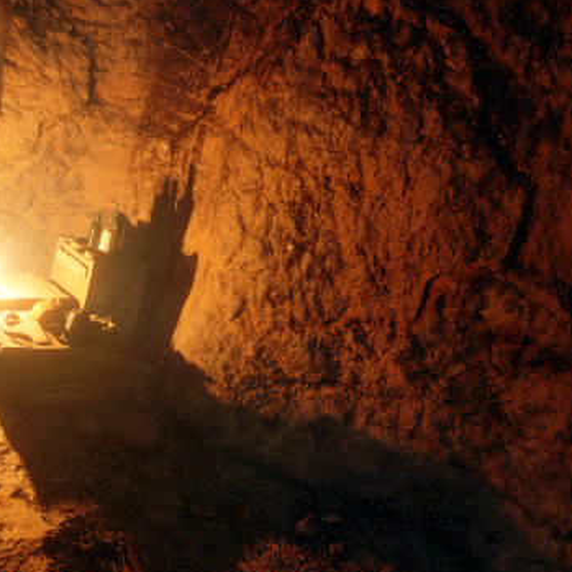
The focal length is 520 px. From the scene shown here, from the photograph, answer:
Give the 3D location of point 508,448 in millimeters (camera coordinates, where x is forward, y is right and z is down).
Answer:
(3684, 1600, 1171)

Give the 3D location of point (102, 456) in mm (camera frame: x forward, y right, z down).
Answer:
(3623, -1307, 1218)

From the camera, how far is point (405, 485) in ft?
13.1

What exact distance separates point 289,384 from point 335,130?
1.99m

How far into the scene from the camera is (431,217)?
142 inches

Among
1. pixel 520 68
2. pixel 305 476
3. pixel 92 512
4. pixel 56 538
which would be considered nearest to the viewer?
pixel 56 538

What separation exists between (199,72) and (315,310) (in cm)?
262

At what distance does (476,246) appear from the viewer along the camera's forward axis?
3502 mm

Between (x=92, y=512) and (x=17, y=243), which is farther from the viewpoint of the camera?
(x=17, y=243)

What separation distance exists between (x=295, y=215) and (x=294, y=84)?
0.97 meters

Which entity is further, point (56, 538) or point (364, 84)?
point (364, 84)

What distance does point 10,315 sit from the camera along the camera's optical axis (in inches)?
162

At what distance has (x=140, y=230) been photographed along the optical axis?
5713 mm

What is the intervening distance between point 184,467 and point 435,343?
209cm

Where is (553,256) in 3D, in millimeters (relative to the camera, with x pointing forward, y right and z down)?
(3261, 1638, -170)

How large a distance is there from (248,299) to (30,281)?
6.75ft

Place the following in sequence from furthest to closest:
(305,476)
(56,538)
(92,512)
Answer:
(305,476)
(92,512)
(56,538)

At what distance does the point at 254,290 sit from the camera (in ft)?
14.4

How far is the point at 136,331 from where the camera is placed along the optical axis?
568 centimetres

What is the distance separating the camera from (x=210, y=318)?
4503mm

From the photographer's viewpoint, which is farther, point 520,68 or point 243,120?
point 243,120

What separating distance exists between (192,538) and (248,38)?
4.07m

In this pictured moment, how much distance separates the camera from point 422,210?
3651mm
